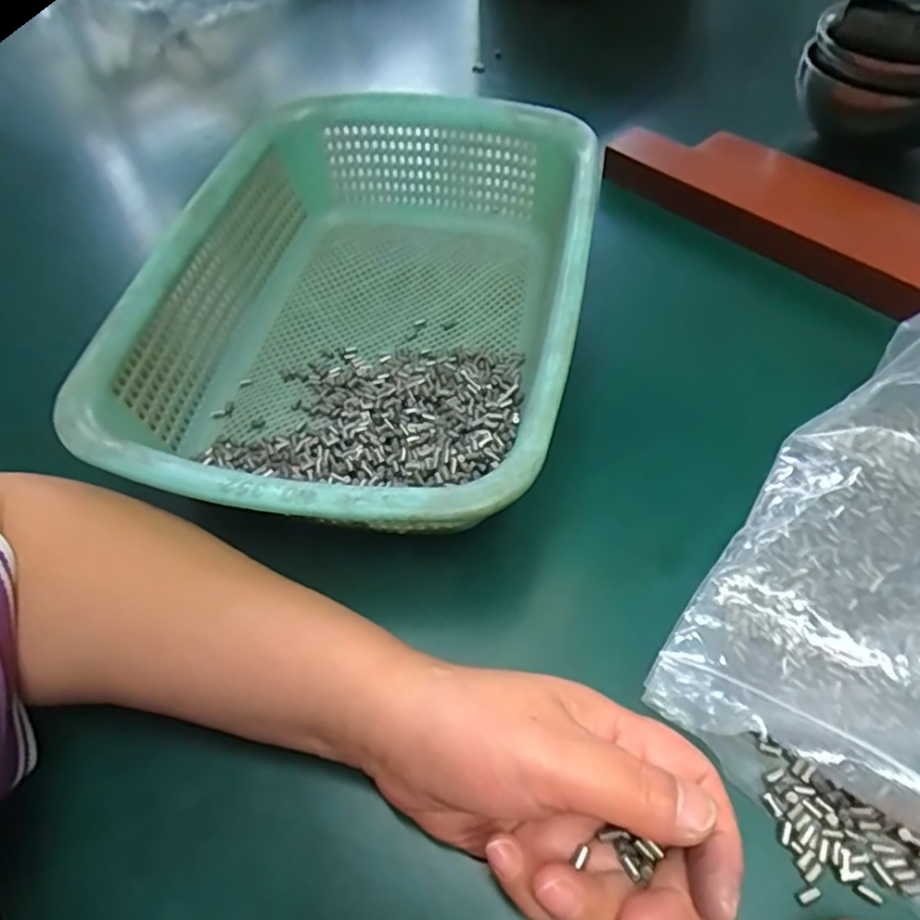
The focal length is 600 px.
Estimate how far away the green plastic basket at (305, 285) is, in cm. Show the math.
Endpoints: (58, 391), (563, 391)
Actual size: about 28.7 cm
Size in the image = 563 - 58 = 505 px
Distance = focal length * actual size / size in the image = 600 * 28.7 / 505 = 34.1 cm
